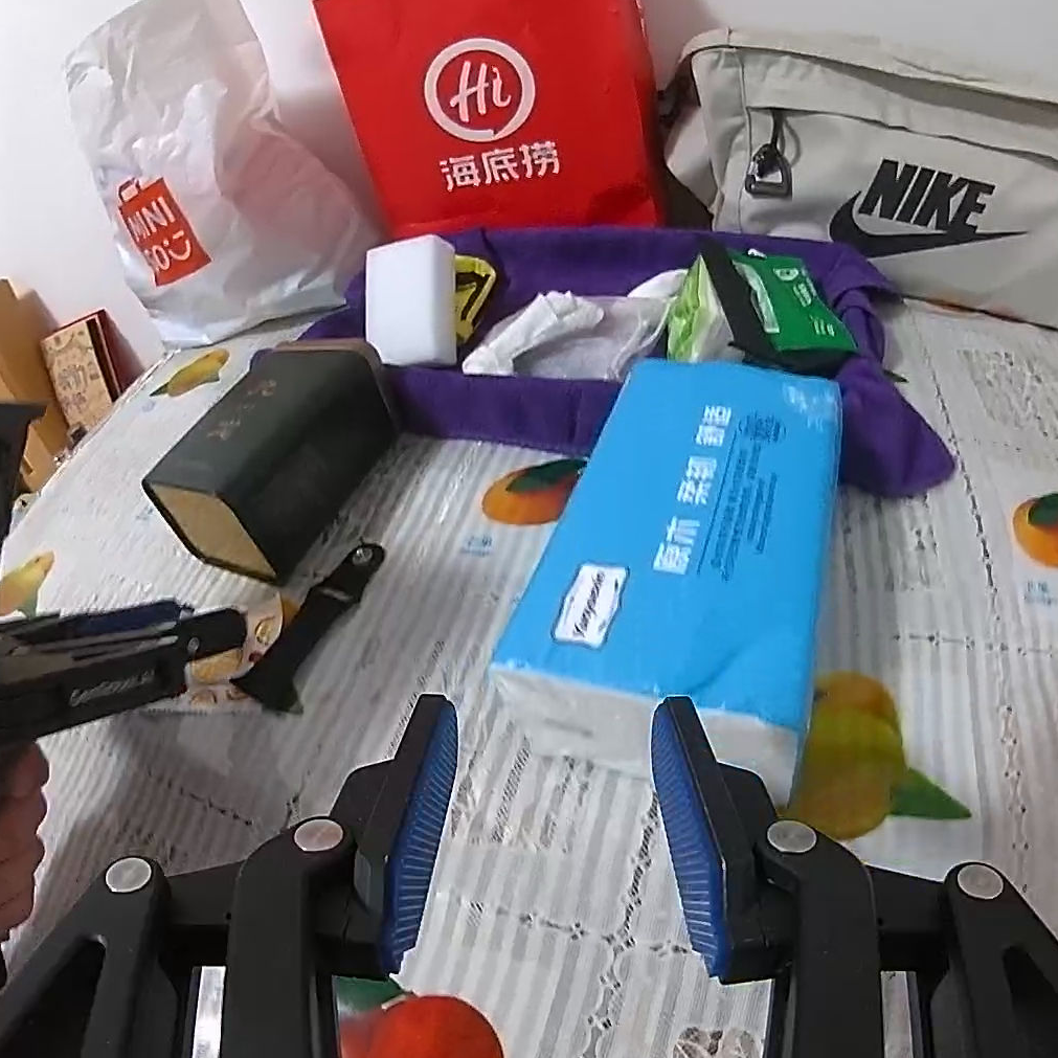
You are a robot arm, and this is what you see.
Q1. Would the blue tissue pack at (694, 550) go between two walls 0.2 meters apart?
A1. yes

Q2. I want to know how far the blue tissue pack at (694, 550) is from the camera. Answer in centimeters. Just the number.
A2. 18.3

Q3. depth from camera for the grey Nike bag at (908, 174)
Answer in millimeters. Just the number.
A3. 317

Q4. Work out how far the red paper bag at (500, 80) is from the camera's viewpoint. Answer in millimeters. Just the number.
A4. 375

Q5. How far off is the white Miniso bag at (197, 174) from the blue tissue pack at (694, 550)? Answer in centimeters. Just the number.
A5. 46.6

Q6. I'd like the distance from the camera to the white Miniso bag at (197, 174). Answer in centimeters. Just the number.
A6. 37.4

